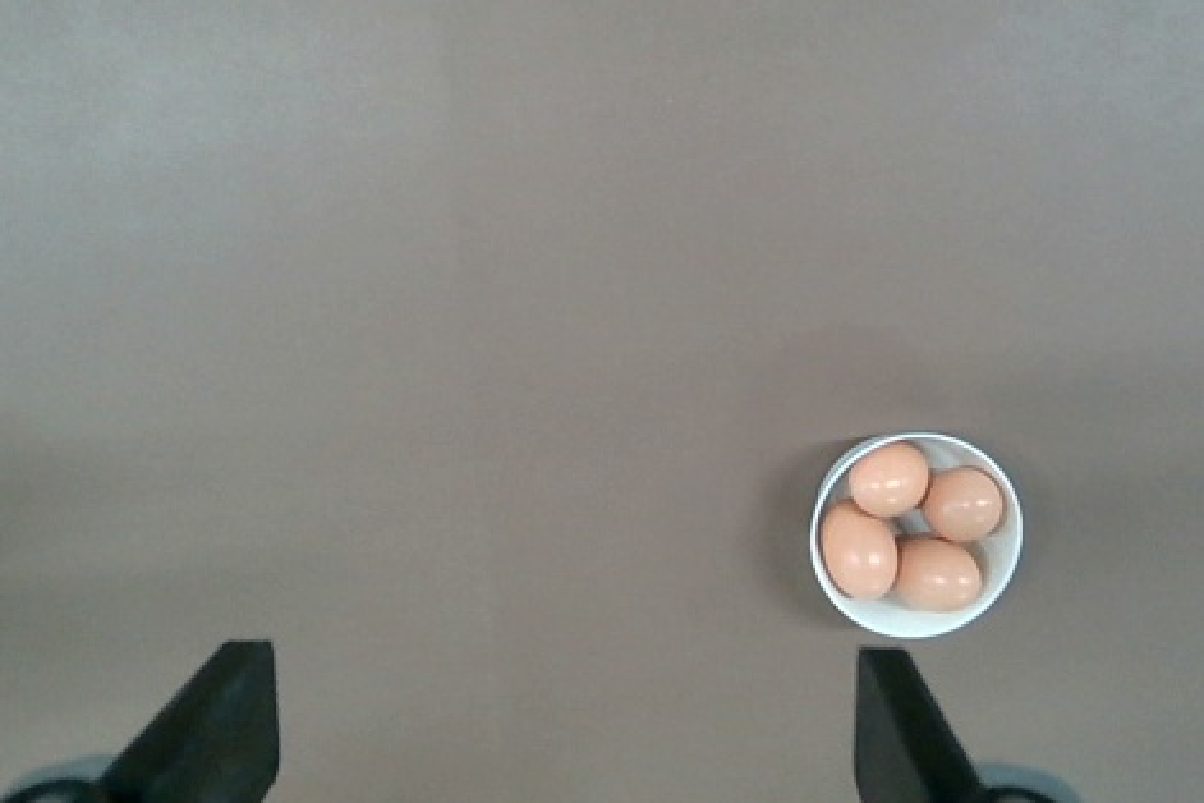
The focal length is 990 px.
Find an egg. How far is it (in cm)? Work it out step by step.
Pixel: (857, 545)
Endpoints: (858, 510), (858, 597)
Span in pixels = 597 − 510 = 87 px
Real span ≈ 4.8 cm
Depth = focal length × real span / span in pixels = 990 × 4.8 / 87 = 54.6 cm
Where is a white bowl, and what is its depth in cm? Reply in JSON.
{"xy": [885, 617], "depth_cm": 55.5}
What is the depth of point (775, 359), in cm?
57.9
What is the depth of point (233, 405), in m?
0.581
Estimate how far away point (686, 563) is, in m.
0.595
